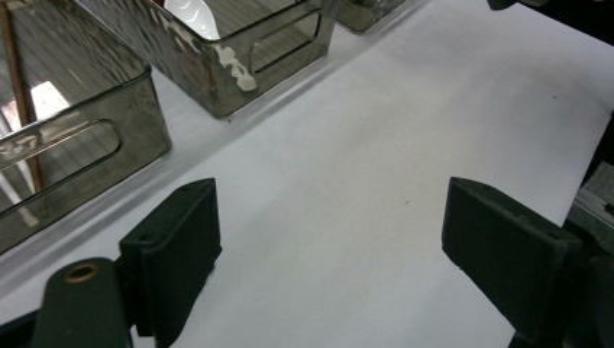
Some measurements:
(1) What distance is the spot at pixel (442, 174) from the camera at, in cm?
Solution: About 27.1 cm
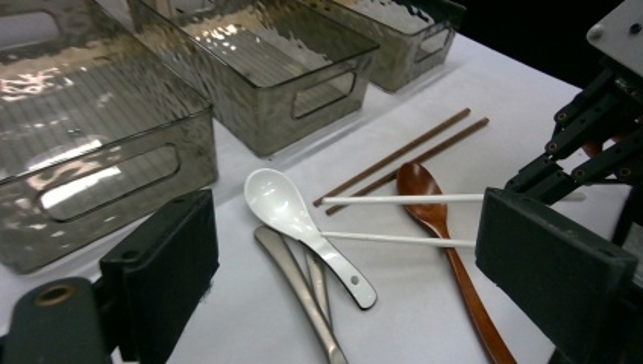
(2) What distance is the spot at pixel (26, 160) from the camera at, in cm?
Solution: About 27.3 cm
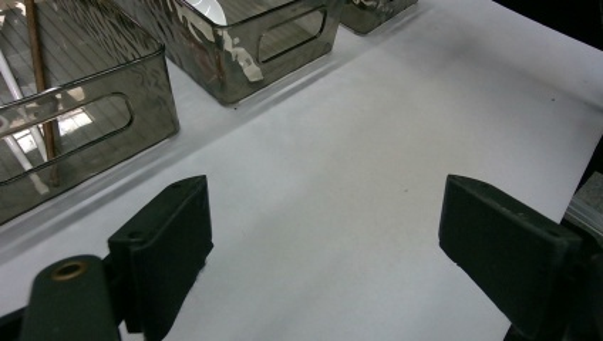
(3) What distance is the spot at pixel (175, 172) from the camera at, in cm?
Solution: About 23.0 cm
